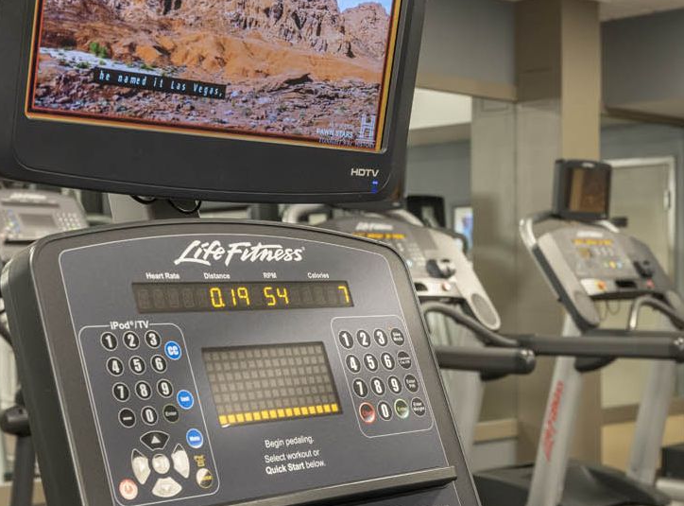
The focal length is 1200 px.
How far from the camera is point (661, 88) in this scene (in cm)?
722

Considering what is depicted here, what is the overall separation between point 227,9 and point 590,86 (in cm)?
615

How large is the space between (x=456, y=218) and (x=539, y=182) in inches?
72.4

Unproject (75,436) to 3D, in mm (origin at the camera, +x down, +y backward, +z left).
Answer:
(133, -869, 193)

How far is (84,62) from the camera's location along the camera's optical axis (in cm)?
96

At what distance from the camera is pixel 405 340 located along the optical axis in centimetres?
113

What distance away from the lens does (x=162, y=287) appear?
0.98 metres

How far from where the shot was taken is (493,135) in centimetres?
702

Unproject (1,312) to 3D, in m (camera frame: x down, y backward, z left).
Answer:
(0.17, -3.49, 0.99)

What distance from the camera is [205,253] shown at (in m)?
1.02

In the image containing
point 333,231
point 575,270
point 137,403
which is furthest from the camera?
point 575,270

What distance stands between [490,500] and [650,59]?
3200 mm

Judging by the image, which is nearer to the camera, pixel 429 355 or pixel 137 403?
pixel 137 403

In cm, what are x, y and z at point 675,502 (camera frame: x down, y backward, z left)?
(120, -574, -160)

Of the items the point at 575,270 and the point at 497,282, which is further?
the point at 497,282

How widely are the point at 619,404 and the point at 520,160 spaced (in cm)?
184

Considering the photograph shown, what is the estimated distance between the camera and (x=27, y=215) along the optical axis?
3488 mm

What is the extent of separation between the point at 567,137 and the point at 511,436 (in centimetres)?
172

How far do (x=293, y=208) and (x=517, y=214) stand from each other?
2429mm

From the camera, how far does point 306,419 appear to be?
1.02 metres

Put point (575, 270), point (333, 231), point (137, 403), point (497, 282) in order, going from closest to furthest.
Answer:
point (137, 403) → point (333, 231) → point (575, 270) → point (497, 282)

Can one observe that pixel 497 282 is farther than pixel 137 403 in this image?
Yes

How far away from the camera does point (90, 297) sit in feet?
3.05
